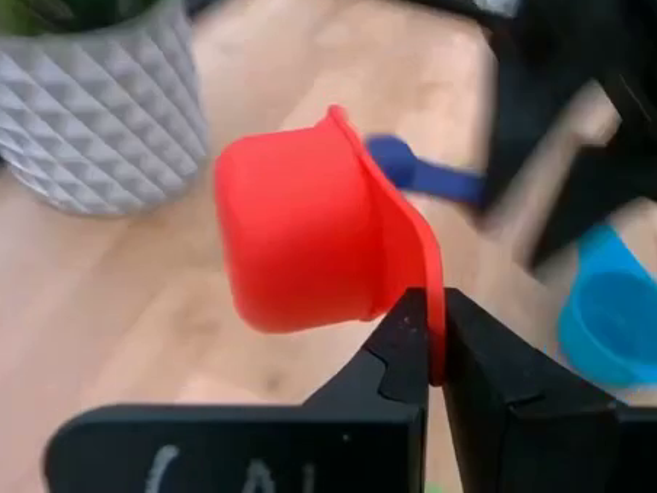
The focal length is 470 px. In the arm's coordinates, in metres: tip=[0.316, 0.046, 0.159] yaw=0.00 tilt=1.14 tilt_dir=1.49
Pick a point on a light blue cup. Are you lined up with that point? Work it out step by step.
Light blue cup: at (624, 323)
Going straight down, the gripper lands at: (430, 318)
Gap right in the picture ≈ 0.168 m
Gap up in the picture ≈ 0.111 m
Picture right, in the arm's axes = (cos(yaw), sin(yaw)) = (cos(0.00), sin(0.00)) = (1.000, 0.000)
Picture up, in the arm's axes = (-sin(yaw), cos(yaw)) = (0.000, 1.000)
Move = gap right × picture right + gap up × picture up = 0.168 × (1.000, 0.000) + 0.111 × (0.000, 1.000) = (0.168, 0.111) m
Goal = tip + move = (0.316, 0.046) + (0.168, 0.111) = (0.484, 0.157) m
Distance to move = √(0.168² + 0.111²) = 0.201 m
Lined up (within 0.02 m)? 0.201 ≥ 0.02, so no
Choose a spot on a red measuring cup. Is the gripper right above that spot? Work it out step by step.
Red measuring cup: at (330, 243)
Going straight down, the gripper lands at: (430, 318)
Gap right in the picture ≈ -0.026 m
Gap up in the picture ≈ 0.036 m
Picture right, in the arm's axes = (cos(yaw), sin(yaw)) = (cos(0.00), sin(0.00)) = (1.000, 0.000)
Picture up, in the arm's axes = (-sin(yaw), cos(yaw)) = (0.000, 1.000)
Move = gap right × picture right + gap up × picture up = -0.026 × (1.000, 0.000) + 0.036 × (0.000, 1.000) = (-0.026, 0.036) m
Goal = tip + move = (0.316, 0.046) + (-0.026, 0.036) = (0.290, 0.082) m
Distance to move = √((-0.026)² + 0.036²) = 0.044 m
Lined up (within 0.02 m)? 0.044 ≥ 0.02, so no
